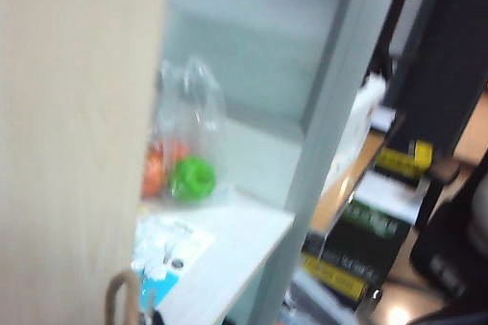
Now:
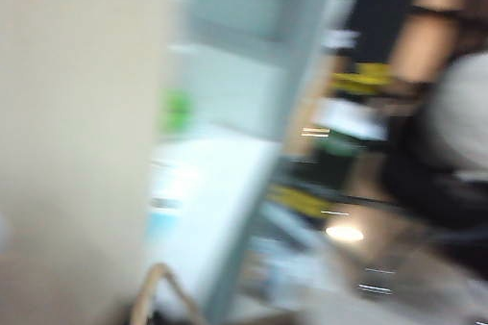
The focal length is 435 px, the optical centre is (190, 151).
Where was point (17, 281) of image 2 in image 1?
[1, 306]
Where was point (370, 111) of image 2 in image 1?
[417, 192]
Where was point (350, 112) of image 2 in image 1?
[395, 192]
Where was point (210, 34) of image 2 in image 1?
[240, 112]
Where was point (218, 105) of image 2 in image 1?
[245, 177]
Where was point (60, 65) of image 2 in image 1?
[43, 157]
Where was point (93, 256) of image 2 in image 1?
[68, 297]
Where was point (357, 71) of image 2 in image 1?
[406, 151]
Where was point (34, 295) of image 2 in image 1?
[14, 320]
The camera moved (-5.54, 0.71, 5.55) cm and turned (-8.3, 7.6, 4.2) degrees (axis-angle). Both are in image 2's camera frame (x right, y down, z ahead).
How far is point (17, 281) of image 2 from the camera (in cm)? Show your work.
Match in image 1: (1, 306)
Lens distortion: small
Without the rotation = (1, 306) rotated by (8.3, -7.6, -4.2) degrees = (-52, 261)
Parallax in x = -52 - 17 = -69 px
Pixels from centre = -52 - 190 = -242 px
Depth = (focal length · move right - pixels from centre · move ahead) / parallax = (435 · (-5.54) - (-242) · 5.55) / (-69) = (-2409.9 - (-1343.1)) / (-69) = -1066.8 / (-69) = 15.5 cm
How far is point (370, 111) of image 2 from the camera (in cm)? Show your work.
Match in image 1: (417, 192)
Lens distortion: small
Without the rotation = (417, 192) rotated by (8.3, -7.6, -4.2) degrees = (348, 115)
Parallax in x = 348 - 370 = -22 px
Pixels from centre = 348 - 190 = 158 px
Depth = (focal length · move right - pixels from centre · move ahead) / parallax = (435 · (-5.54) - 158 · 5.55) / (-22) = (-2409.9 - 876.9) / (-22) = -3286.8 / (-22) = 149.4 cm
